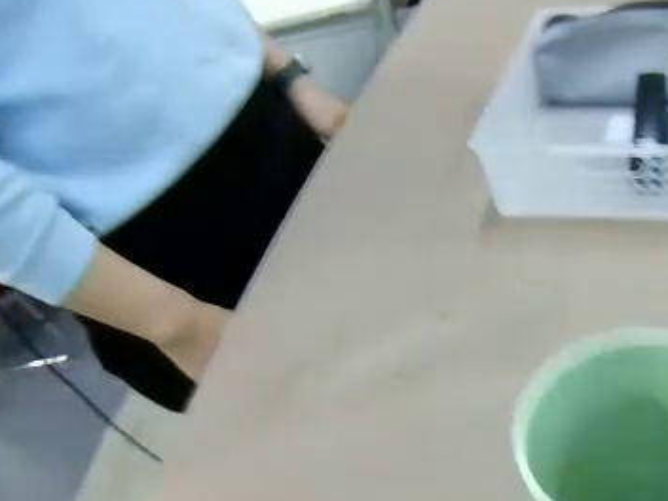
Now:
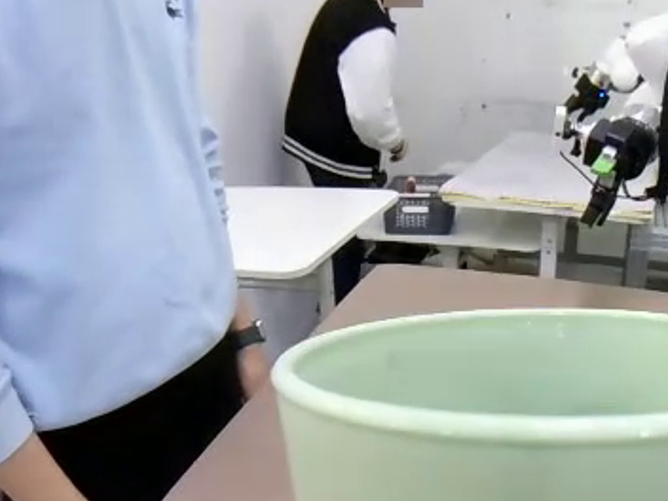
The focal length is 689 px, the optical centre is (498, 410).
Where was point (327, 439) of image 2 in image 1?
moved
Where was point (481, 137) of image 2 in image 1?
out of view
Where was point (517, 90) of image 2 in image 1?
out of view
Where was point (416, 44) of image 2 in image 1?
out of view
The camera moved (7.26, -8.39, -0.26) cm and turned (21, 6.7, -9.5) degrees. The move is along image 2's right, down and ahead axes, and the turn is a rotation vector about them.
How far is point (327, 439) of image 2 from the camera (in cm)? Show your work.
Same point in image 1: it moved, so can't triangulate
Depth ≈ 8.0 cm
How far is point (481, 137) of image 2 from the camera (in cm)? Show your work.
Same point in image 1: out of view, so can't triangulate
Depth ≈ 304.7 cm
